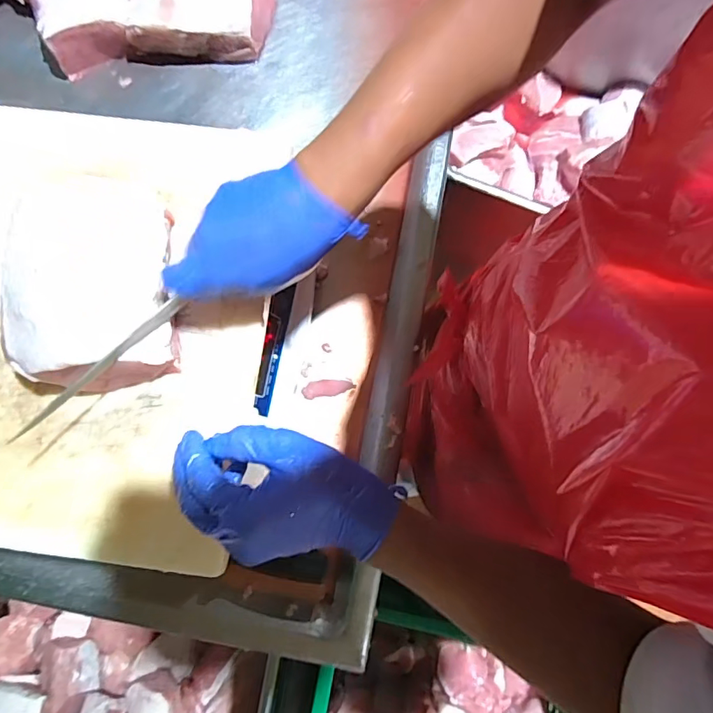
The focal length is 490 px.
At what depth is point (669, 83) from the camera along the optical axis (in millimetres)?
216

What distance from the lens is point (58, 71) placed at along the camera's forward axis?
685mm

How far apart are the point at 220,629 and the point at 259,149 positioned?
484 millimetres

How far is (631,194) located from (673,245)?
0.149 ft

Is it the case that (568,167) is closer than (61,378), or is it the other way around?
(61,378)

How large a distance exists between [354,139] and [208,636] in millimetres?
496

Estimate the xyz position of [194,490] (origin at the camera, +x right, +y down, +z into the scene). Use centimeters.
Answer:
(-10.2, 8.4, 30.3)

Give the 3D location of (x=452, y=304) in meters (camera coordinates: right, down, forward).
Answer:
(0.080, -0.043, 0.416)

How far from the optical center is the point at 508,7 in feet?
0.98

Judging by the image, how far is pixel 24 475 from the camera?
38.4 cm

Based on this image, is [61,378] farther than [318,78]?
No

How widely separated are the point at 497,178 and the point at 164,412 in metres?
1.05

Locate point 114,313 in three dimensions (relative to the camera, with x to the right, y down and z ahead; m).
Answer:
(-0.185, -0.033, 0.370)

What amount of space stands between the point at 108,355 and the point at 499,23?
13.33 inches

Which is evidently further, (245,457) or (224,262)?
(224,262)

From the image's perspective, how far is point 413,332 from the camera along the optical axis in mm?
576

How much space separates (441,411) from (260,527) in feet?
0.74

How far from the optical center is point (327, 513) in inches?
11.84

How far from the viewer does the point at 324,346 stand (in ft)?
1.94

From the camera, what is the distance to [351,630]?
0.50 metres

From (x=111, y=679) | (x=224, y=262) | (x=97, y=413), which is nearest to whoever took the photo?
(x=224, y=262)

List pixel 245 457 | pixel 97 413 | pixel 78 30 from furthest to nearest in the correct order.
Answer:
pixel 78 30 > pixel 97 413 > pixel 245 457

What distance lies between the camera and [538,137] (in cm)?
127.6
